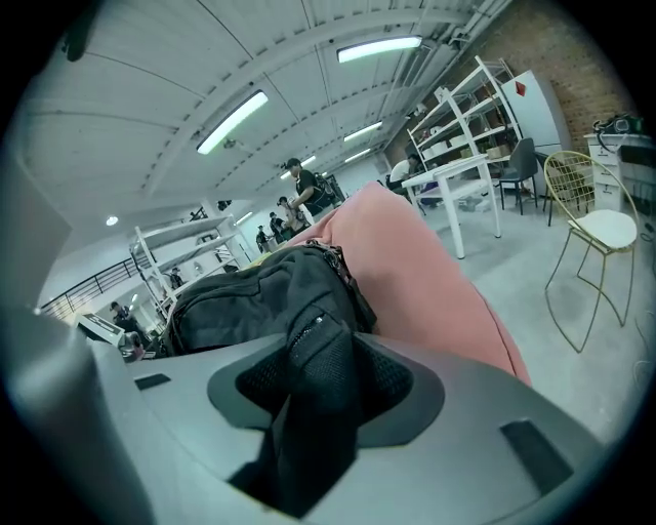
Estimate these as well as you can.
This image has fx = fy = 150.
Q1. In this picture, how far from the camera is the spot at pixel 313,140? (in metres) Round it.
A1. Roughly 3.87 m from the viewpoint.

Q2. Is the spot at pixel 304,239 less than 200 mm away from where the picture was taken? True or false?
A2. false

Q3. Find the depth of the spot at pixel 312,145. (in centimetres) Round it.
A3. Depth: 411 cm.

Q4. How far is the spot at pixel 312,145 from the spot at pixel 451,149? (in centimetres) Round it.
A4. Approximately 376 cm.

